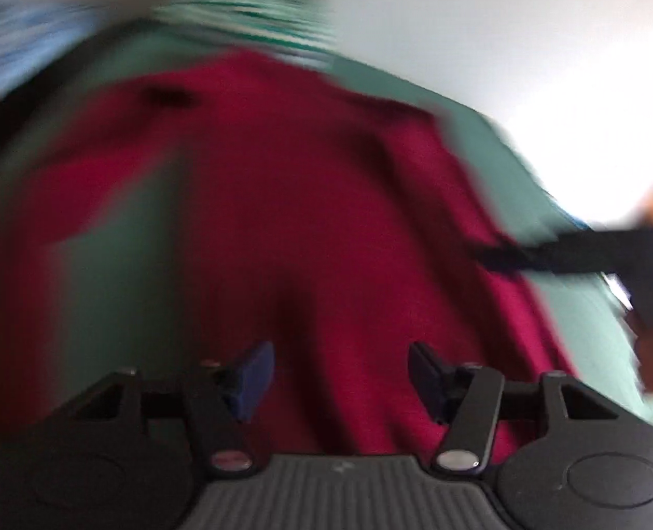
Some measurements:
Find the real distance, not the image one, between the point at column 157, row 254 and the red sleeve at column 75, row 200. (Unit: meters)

0.083 meters

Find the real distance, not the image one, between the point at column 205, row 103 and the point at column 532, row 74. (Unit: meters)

0.753 meters

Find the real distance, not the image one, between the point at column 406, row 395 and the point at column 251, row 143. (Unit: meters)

0.270 meters

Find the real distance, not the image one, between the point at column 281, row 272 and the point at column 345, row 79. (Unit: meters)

0.509 meters

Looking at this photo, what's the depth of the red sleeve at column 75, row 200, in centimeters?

24.1 centimeters

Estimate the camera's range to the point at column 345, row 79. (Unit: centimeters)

64.1 centimeters

